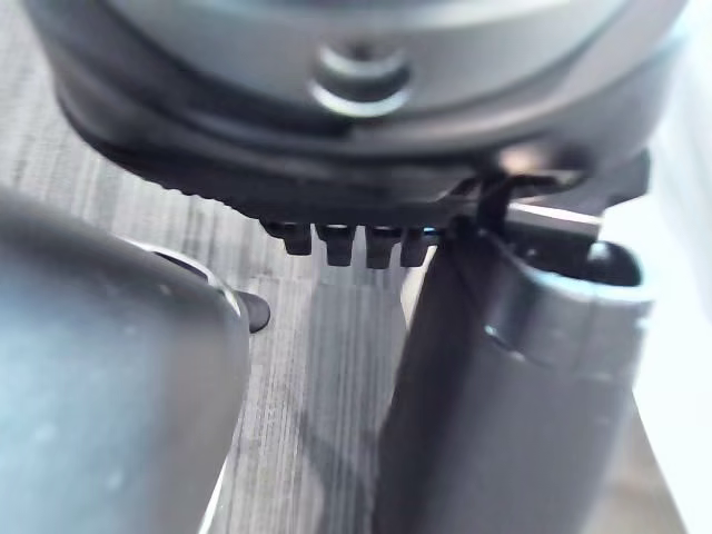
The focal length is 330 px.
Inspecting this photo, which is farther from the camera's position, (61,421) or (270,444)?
(270,444)

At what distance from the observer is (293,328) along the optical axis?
0.582 meters

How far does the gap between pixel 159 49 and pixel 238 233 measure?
0.574m

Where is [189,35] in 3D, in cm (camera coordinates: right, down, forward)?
(-2.3, -3.1, 4.1)

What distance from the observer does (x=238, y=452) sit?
1.722 ft

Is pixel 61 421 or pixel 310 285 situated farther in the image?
pixel 310 285

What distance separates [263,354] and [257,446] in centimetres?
14.5

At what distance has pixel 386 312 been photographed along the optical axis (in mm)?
646

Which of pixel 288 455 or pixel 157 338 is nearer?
pixel 157 338

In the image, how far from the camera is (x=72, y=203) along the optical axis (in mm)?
511

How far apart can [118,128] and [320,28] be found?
0.117 ft

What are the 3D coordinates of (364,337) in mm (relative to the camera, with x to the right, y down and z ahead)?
(-11, 98, 622)

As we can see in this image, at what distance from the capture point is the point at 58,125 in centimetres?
52.2

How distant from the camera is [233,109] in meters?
0.048

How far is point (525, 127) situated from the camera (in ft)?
0.154

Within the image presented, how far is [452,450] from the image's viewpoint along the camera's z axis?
0.056m

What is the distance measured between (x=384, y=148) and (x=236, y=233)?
1.900 feet

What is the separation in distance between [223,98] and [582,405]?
0.223 feet

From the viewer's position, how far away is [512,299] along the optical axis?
0.162 ft

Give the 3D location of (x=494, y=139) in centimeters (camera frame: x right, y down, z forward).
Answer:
(1.8, -2.1, 4.9)
